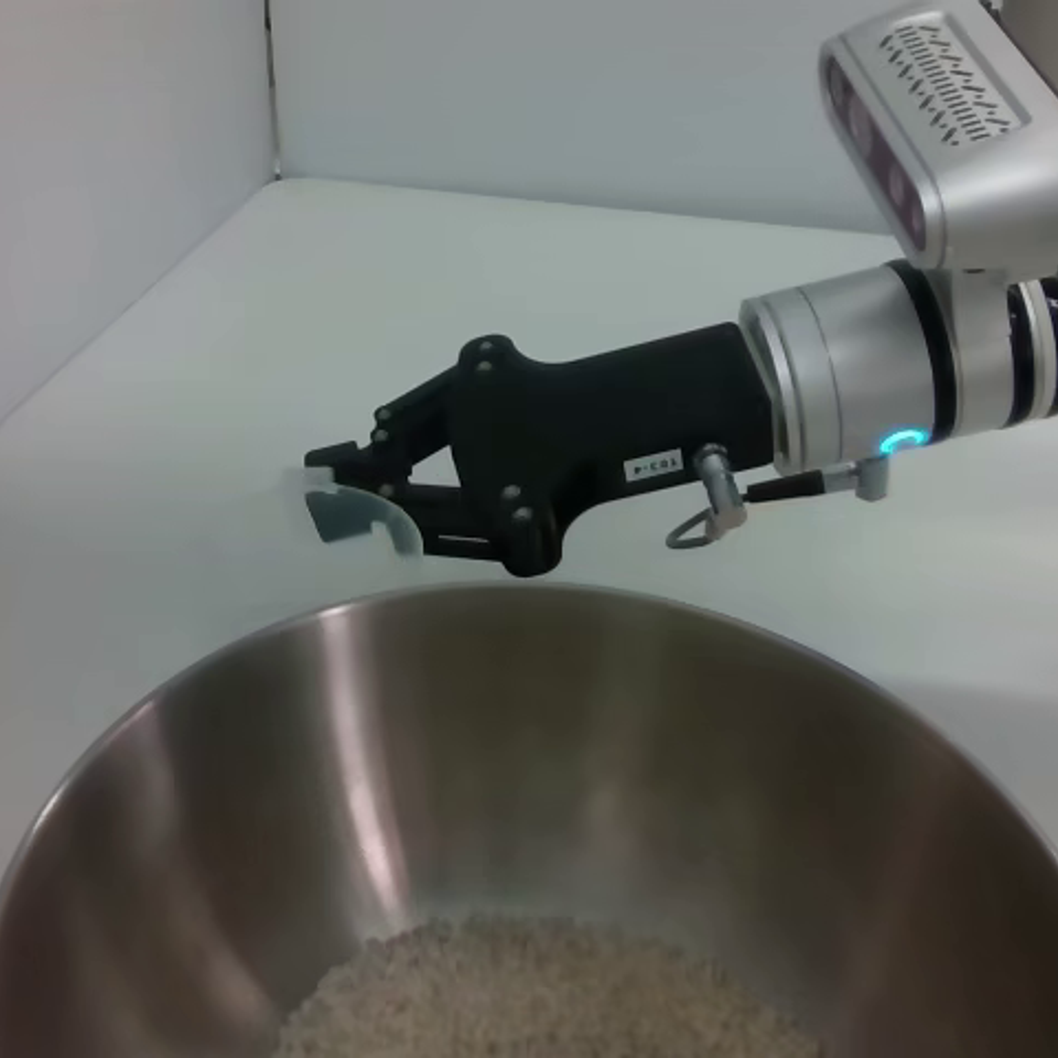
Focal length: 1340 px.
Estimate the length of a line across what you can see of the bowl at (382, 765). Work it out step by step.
Physical size ≈ 20.7 cm
Edges: (36, 822), (1026, 822)
Apparent size = 1026 - 36 = 990 px
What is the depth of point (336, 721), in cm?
34.8
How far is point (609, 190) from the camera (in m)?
0.79
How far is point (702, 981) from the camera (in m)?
0.35
